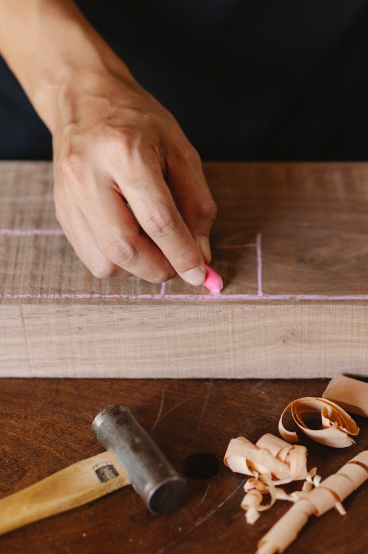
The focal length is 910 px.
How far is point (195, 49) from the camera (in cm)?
77.0
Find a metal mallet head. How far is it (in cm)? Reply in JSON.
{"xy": [141, 459], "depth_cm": 53.9}
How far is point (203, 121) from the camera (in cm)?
81.4
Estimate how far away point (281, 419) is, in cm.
58.9
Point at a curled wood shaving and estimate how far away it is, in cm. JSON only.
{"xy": [267, 469], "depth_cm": 55.3}
